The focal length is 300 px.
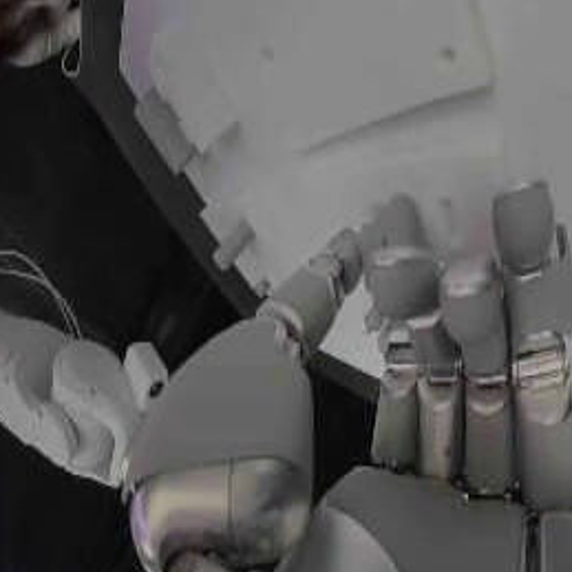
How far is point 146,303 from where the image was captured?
3.718 ft

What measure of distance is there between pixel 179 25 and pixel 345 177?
0.130 m

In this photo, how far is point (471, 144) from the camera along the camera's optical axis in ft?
0.279

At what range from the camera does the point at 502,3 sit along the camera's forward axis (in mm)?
55

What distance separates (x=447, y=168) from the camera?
0.095 metres

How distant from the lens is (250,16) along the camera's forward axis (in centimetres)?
11.9

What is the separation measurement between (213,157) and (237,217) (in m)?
0.047

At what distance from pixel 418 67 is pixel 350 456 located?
0.831 metres

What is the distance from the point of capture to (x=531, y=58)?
5.7 centimetres

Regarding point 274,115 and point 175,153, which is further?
point 175,153

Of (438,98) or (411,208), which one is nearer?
(438,98)

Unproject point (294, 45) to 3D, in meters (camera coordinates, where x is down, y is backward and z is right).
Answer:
(-0.079, -0.112, 0.000)

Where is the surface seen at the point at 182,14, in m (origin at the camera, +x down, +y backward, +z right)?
(-0.128, -0.155, -0.070)

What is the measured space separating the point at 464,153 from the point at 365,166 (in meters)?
0.048

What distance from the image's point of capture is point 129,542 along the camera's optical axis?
1.232m

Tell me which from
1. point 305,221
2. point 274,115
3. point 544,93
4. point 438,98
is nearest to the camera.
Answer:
point 544,93

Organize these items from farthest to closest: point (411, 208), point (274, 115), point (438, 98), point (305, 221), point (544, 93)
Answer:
point (305, 221)
point (274, 115)
point (411, 208)
point (438, 98)
point (544, 93)

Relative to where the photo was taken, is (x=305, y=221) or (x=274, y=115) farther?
(x=305, y=221)

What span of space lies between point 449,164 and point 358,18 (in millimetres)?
52

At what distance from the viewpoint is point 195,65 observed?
16.7 cm

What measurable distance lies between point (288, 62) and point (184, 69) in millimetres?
83

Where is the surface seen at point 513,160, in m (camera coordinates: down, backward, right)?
(-0.036, -0.080, 0.075)

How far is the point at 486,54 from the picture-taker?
0.064 meters
